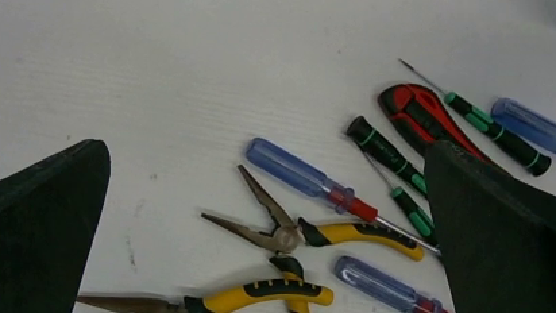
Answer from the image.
Relative to the end effector, the knife at (425,114) falls on the right.
Relative to the end effector, the pliers at (228,300) falls on the left.
Projected onto the approach axis, the distance from the fingertips to the pliers at (228,300) comes to 2.7 centimeters.
